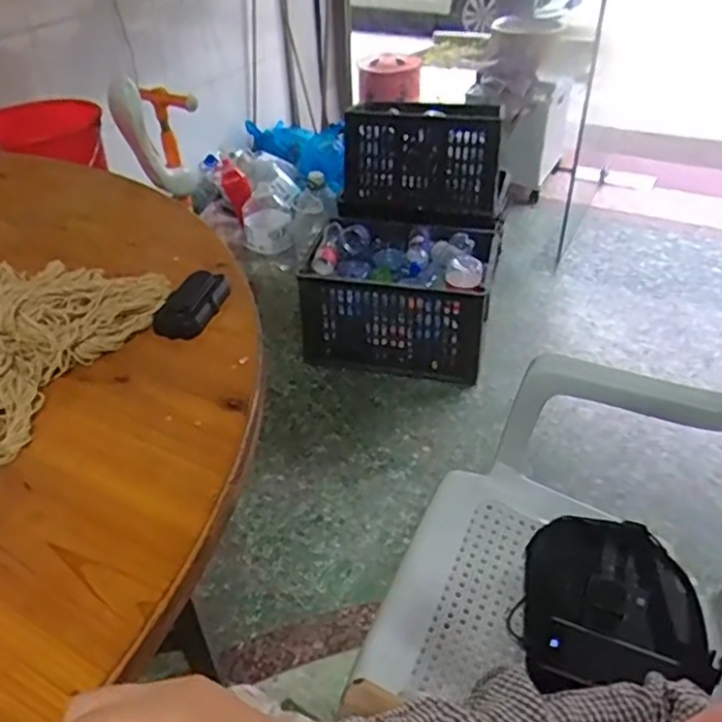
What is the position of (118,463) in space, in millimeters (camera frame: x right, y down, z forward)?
(-199, 84, 558)

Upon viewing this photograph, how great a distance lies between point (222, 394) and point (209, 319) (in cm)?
11.5

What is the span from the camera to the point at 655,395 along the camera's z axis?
86.0cm

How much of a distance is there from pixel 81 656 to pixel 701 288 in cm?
226.4

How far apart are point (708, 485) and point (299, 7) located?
2.102 m

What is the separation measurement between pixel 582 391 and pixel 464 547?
0.259m

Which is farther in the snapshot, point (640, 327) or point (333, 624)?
point (640, 327)

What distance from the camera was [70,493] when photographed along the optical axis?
1.754 feet

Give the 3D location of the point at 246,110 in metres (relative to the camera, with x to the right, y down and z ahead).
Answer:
(-0.440, -0.962, 2.635)

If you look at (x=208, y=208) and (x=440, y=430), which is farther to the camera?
(x=208, y=208)

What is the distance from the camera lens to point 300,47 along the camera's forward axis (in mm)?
2601

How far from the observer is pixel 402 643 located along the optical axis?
783 millimetres

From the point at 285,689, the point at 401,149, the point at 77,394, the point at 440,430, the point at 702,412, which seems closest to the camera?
the point at 77,394

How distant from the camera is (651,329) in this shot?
200.8 centimetres

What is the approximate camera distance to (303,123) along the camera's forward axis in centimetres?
282.4

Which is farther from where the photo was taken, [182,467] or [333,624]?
[333,624]

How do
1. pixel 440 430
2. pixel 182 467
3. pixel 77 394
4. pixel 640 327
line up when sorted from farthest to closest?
pixel 640 327 > pixel 440 430 > pixel 77 394 > pixel 182 467

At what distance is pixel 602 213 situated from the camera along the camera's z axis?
2.531 meters

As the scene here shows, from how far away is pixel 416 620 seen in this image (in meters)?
0.814

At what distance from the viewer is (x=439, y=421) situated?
1.686 m

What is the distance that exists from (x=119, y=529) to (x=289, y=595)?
2.907 ft

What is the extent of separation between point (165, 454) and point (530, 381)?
0.532 metres

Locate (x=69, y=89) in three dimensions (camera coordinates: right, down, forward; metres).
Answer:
(-0.842, -0.783, 1.979)
